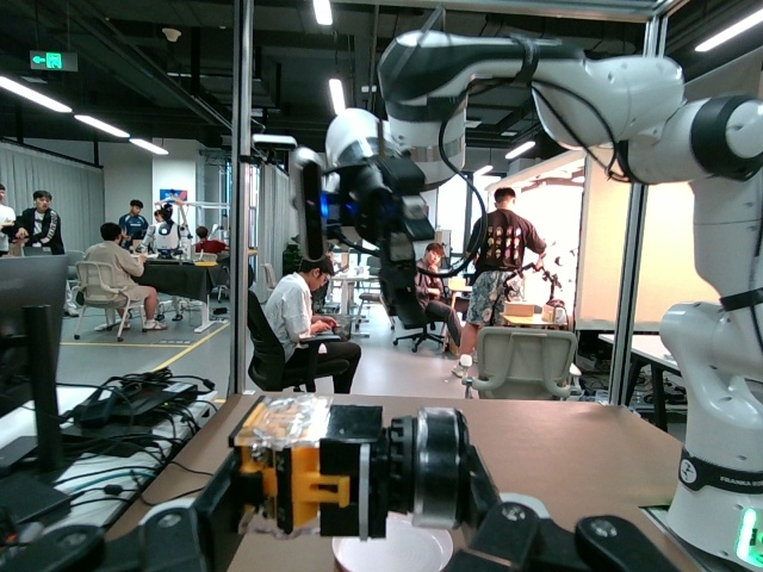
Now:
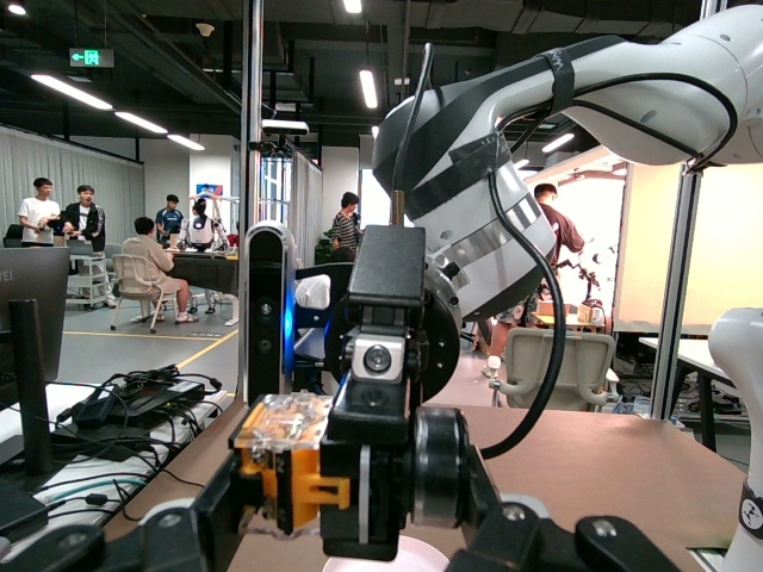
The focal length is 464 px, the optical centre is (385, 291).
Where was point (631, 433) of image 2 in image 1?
[592, 417]
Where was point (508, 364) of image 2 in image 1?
[479, 361]
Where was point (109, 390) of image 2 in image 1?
[109, 391]
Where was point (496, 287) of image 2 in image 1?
moved
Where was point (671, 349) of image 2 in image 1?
[626, 342]
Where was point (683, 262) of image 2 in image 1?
[634, 264]
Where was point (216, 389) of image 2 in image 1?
[209, 389]
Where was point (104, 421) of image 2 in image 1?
[107, 420]
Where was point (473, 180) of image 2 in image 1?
moved
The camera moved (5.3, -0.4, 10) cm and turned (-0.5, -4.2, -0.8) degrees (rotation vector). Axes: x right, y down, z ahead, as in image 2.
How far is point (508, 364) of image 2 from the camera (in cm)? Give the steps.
Same point in image 1: (479, 361)
Lens distortion: small
Without the rotation = (479, 361) rotated by (0.5, 4.2, 0.8) degrees = (514, 360)
Shift in x = 514 - 508 = 6 px, too small to triangulate
Estimated depth: about 211.3 cm
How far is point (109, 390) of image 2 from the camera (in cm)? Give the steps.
Same point in image 1: (109, 391)
Lens distortion: small
Without the rotation = (109, 391) rotated by (0.5, 4.2, 0.8) degrees = (152, 379)
Shift in x = 152 - 109 = 43 px
Pixels from centre = 152 - 385 = -233 px
Depth = (focal length * move right - pixels from centre * move ahead) / shift = (464 * 5.3 - (-233) * 10) / 43 = (2459.2 - (-2330)) / 43 = 4789.2 / 43 = 111.4 cm
